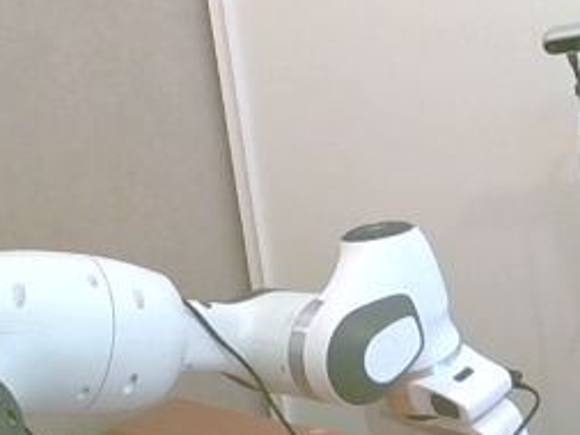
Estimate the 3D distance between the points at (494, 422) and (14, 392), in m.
0.431
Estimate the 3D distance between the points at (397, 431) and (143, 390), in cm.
38.8
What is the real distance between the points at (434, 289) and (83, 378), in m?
0.352
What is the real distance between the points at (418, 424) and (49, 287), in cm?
44.9
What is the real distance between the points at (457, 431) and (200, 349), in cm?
25.5
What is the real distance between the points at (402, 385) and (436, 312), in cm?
7.7
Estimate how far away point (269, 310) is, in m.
0.801
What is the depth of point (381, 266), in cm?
77.2
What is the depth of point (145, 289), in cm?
59.4
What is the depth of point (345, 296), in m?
0.755
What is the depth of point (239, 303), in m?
0.817
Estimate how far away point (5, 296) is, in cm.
53.2
